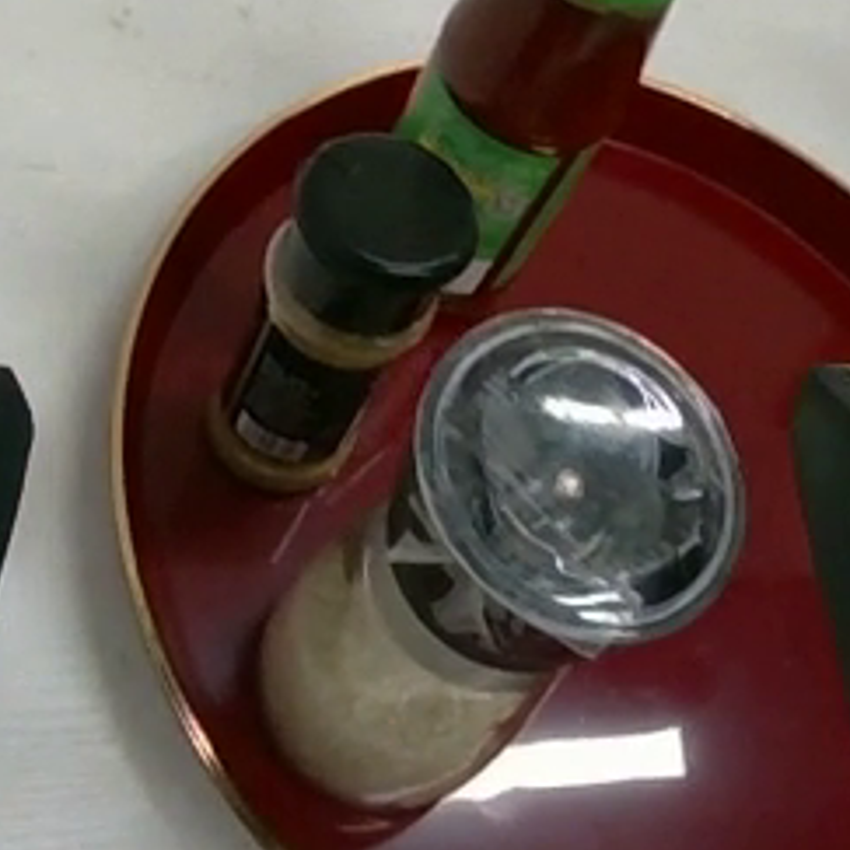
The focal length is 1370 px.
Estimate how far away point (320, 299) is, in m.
0.295
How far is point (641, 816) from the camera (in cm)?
34.6
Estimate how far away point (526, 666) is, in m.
0.246
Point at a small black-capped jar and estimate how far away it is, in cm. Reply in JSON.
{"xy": [383, 229], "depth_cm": 28.8}
